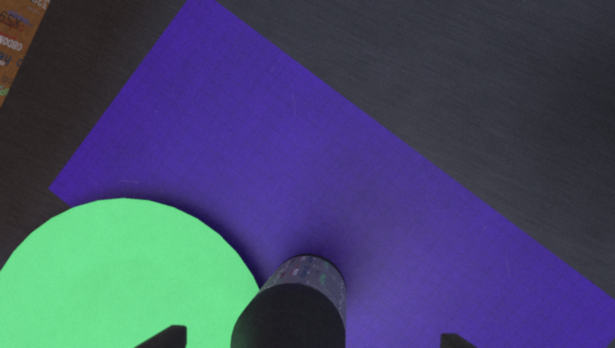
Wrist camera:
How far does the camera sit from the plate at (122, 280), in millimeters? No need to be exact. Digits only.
422
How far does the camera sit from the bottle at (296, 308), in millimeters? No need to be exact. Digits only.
260
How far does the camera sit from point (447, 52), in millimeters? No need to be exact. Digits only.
404
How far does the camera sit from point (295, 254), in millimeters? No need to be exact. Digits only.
413
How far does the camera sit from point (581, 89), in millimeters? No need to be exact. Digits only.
394
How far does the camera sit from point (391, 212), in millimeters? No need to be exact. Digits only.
406
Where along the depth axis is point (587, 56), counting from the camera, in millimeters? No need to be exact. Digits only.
394
